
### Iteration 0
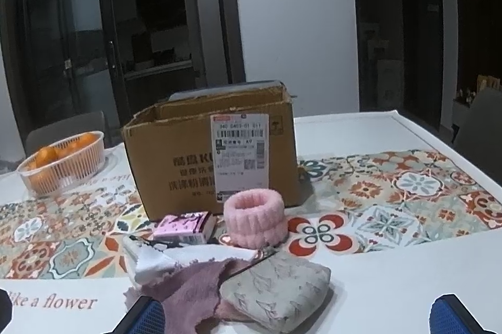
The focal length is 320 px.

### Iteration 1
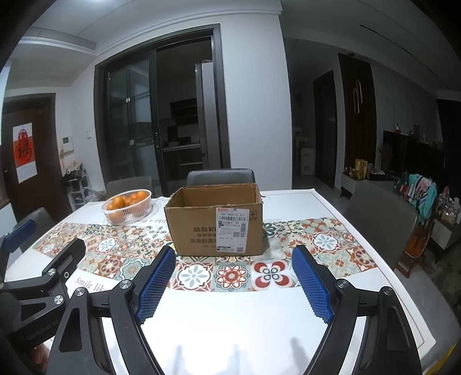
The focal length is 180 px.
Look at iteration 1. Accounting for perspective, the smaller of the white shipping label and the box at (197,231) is the white shipping label.
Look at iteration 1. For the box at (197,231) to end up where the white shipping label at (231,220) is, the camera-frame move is 8.1 cm to the right, 2.8 cm up and 1.5 cm back.
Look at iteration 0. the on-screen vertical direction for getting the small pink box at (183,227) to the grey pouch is down
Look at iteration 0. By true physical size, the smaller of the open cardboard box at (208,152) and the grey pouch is the grey pouch.
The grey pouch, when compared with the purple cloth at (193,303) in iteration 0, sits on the right.
